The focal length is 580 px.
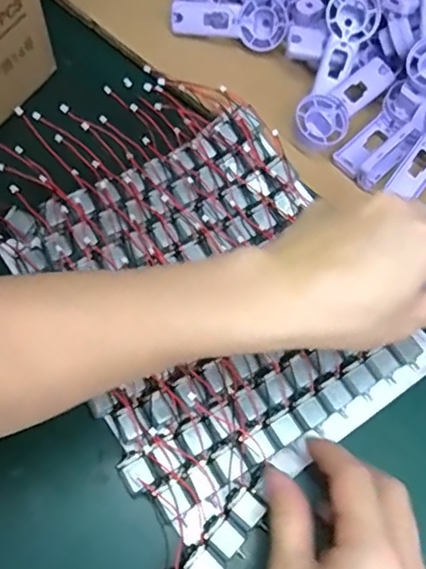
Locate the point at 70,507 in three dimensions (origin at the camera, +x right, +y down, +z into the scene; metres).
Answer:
(-0.086, 0.135, 0.350)

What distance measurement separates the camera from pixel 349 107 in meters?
0.435

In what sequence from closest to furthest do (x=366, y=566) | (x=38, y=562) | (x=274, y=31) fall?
(x=366, y=566) < (x=38, y=562) < (x=274, y=31)

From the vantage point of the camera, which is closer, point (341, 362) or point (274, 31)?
point (341, 362)

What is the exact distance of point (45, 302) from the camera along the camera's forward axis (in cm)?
26.7

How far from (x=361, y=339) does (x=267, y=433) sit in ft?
0.337

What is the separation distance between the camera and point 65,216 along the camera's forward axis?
1.344 ft

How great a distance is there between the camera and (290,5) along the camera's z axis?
1.586 ft

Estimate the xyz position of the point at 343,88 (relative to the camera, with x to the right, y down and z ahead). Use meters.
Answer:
(0.099, -0.148, 0.441)

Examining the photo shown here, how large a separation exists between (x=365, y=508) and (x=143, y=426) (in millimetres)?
140

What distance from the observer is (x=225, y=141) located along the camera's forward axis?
0.436 meters

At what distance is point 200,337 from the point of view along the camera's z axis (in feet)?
0.891

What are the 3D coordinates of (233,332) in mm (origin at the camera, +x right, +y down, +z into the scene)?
(10, 23, 272)

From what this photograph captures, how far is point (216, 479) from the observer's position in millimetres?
340

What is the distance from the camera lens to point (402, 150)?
0.430 m

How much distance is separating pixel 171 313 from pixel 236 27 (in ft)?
1.008

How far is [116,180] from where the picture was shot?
1.399 ft

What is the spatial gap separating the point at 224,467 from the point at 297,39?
12.67 inches

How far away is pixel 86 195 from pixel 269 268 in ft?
0.635

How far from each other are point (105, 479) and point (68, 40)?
0.366 meters

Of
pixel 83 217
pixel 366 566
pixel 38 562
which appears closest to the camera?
pixel 366 566

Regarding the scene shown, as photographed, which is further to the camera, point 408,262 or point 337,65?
point 337,65

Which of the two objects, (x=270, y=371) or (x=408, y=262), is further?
(x=270, y=371)
